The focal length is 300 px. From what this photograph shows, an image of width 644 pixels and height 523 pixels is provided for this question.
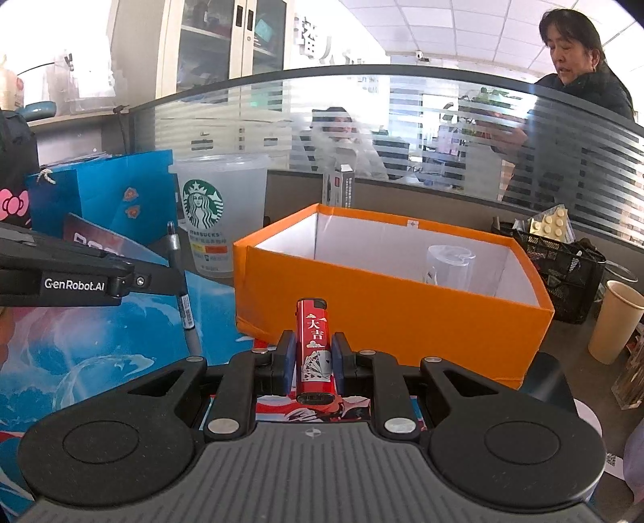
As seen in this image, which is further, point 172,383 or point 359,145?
point 359,145

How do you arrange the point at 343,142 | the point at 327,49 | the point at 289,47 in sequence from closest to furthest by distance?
the point at 343,142 < the point at 289,47 < the point at 327,49

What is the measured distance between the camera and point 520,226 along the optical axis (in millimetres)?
392

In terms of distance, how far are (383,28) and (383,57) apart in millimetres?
826

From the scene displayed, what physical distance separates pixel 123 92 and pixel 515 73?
494.6 cm

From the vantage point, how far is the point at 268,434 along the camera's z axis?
0.176 ft

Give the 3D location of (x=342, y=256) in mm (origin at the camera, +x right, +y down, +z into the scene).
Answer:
(47, -16, 441)

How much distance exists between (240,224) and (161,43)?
2.657 ft

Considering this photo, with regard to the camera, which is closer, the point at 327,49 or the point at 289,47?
the point at 289,47

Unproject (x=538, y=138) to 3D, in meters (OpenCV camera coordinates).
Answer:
(0.373, -0.210, 0.352)

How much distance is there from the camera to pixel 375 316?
228 millimetres

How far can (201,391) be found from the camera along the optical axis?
79mm

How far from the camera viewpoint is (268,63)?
1207 mm

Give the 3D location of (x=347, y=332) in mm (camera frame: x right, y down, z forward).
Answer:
(31, 54, 245)

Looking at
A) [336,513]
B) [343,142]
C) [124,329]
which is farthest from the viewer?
[343,142]

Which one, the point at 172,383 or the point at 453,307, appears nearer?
the point at 172,383

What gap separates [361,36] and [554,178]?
12.303 feet

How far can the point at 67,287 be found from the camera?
0.093 metres

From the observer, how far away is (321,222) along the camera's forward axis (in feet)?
1.429

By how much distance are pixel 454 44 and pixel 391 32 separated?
2.993ft

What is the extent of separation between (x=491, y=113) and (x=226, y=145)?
57.3 centimetres

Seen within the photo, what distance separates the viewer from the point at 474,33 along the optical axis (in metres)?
2.417

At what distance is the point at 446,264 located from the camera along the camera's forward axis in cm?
25.3
